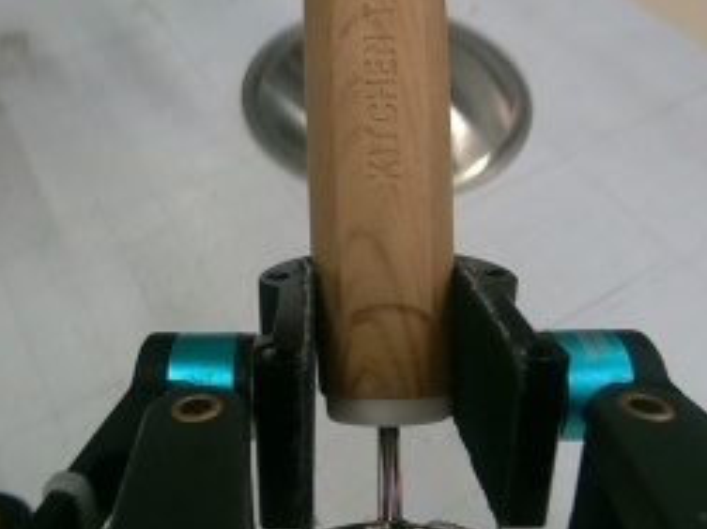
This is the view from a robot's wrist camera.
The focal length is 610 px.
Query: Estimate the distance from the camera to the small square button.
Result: I don't see any small square button in this image.
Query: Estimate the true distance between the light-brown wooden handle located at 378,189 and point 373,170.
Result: 0.3 cm.
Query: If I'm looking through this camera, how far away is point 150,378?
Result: 7.6 cm.
